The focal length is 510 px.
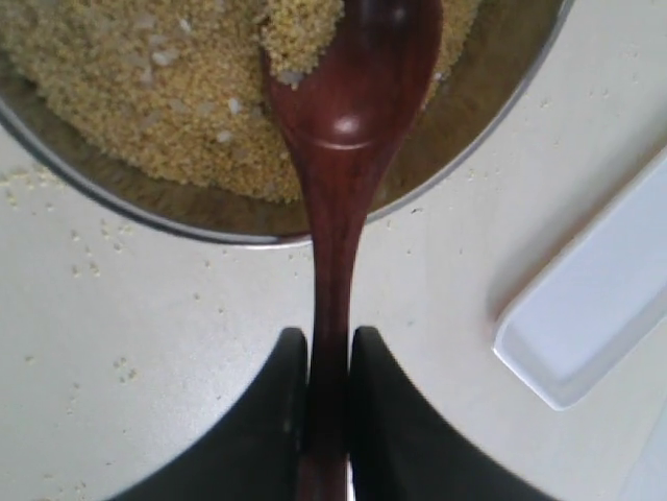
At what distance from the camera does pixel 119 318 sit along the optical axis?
0.635 ft

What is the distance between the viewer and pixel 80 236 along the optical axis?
17.0 cm

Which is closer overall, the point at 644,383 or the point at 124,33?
the point at 124,33

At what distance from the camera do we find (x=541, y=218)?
29.3 cm

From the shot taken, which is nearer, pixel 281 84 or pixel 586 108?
pixel 281 84

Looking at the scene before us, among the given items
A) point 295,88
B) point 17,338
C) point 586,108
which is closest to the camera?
point 295,88

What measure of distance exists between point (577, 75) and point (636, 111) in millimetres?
62

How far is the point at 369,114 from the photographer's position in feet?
0.345

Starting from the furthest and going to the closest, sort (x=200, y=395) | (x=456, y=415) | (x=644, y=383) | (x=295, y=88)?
(x=644, y=383), (x=456, y=415), (x=200, y=395), (x=295, y=88)

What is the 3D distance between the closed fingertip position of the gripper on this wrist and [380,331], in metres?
0.160

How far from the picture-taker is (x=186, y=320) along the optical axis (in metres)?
0.209

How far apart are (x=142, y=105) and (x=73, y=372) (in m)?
0.129

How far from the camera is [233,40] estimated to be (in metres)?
0.119

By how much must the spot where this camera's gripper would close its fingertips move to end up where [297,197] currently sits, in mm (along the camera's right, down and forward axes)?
(-9, -40, 18)

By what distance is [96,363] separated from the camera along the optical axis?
7.84 inches

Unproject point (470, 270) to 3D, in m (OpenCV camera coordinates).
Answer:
(0.078, 0.024, 0.287)

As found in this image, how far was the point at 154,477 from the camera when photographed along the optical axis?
64 mm

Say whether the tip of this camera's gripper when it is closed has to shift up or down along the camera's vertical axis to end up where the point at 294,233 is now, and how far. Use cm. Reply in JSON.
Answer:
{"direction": "up", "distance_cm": 3.1}

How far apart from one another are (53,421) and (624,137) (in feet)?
1.030

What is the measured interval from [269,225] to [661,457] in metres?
0.763

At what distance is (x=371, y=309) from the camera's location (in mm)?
263

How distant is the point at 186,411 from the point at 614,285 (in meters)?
0.312

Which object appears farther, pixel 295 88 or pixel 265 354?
pixel 265 354

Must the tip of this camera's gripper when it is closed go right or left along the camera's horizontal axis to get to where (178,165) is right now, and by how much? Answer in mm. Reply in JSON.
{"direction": "left", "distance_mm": 36}

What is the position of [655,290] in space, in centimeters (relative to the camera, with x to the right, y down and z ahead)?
(26.4, 5.1, 42.2)

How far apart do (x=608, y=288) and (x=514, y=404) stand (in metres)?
0.115

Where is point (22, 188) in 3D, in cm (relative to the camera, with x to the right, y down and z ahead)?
(-9.2, -1.2, 15.4)
